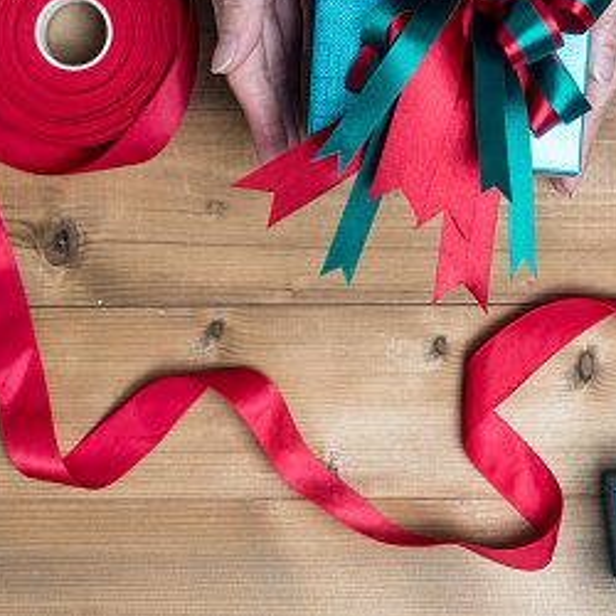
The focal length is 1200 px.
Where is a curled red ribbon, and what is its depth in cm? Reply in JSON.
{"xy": [139, 131], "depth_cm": 62.5}
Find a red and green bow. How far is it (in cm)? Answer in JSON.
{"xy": [452, 65], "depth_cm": 51.9}
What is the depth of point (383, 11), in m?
0.52
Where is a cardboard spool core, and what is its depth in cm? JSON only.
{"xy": [75, 33], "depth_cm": 64.5}
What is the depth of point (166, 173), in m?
0.66
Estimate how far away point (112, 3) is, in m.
0.62
